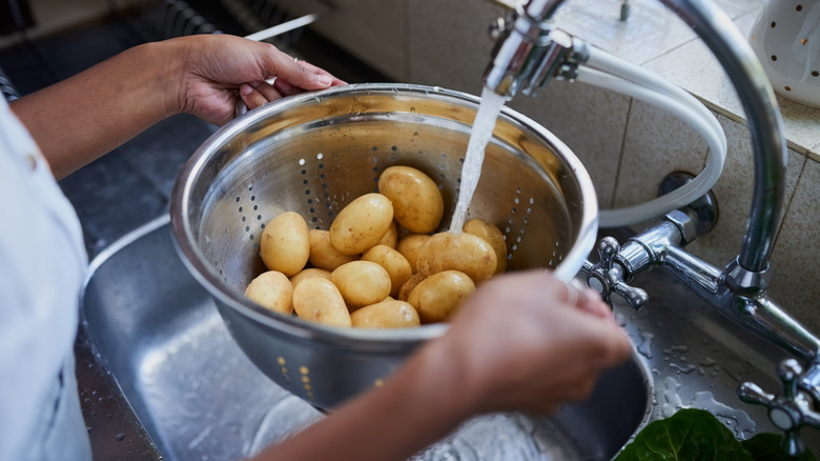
camera depth of the potato at x=457, y=256: 66.5 cm
farther from viewpoint the point at x=456, y=284 vs the metal colander at x=345, y=169: The metal colander at x=345, y=169
the point at x=254, y=79 depth (from camera): 76.8 cm
